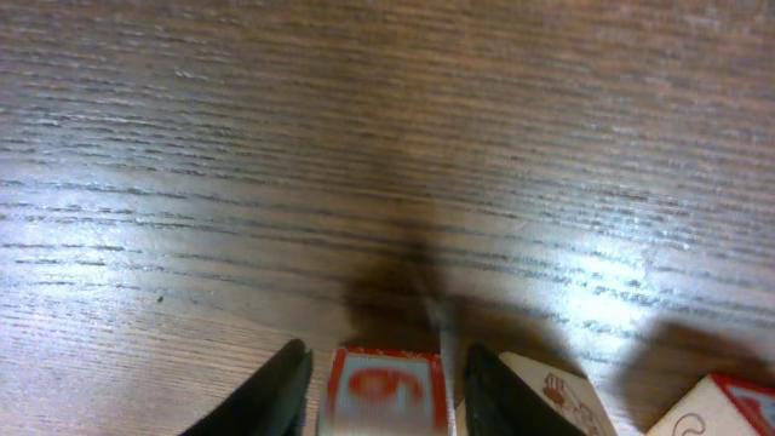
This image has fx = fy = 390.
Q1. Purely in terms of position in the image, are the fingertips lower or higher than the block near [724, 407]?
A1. The fingertips are higher in the image.

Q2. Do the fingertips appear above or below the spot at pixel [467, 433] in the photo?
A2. The fingertips appear above the spot at pixel [467, 433] in the photo.

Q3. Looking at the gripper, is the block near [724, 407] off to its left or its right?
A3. With the gripper as reference, the block near [724, 407] sits to the right.

